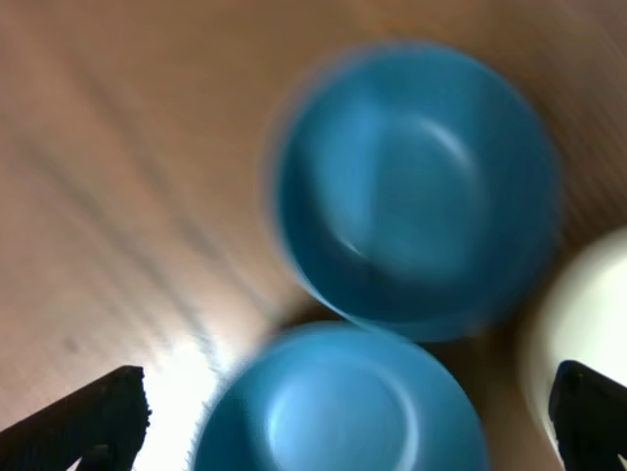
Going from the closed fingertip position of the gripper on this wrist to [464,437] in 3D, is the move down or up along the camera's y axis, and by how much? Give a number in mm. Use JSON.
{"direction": "down", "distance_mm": 89}

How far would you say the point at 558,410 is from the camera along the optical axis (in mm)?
89

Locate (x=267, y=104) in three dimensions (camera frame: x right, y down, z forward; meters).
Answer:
(-0.033, -0.094, 0.308)

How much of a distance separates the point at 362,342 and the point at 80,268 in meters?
0.201

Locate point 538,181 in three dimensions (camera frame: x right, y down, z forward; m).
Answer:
(0.146, -0.035, 0.265)

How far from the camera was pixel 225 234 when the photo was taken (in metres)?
0.303

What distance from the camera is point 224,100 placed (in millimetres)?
308

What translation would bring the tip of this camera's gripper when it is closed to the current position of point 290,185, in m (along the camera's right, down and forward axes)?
(-0.020, -0.068, 0.191)

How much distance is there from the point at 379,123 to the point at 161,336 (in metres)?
0.214

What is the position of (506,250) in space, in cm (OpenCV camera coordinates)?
(13.1, 1.0, 28.0)

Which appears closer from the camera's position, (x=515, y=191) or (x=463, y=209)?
(x=515, y=191)

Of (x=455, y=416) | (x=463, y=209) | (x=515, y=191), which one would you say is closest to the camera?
(x=455, y=416)

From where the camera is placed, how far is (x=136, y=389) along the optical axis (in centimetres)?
9.5

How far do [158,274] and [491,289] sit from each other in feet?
0.746

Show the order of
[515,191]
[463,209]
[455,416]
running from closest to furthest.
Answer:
[455,416]
[515,191]
[463,209]

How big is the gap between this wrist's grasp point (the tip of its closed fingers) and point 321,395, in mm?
216

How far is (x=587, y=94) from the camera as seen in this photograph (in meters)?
0.306

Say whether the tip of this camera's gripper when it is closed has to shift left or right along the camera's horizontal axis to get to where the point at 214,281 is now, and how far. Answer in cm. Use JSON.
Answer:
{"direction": "left", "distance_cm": 7.4}

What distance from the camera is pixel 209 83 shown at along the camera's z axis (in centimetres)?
30.9

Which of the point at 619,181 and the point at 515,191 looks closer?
the point at 515,191

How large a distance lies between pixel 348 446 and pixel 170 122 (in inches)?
10.26

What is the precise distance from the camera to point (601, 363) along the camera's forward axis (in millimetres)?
295

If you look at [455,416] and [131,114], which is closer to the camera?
[455,416]

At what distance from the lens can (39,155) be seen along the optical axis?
1.007 feet

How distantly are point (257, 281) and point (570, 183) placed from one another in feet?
0.788

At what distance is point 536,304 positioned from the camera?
299 millimetres

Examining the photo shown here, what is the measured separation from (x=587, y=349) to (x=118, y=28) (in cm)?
41.2
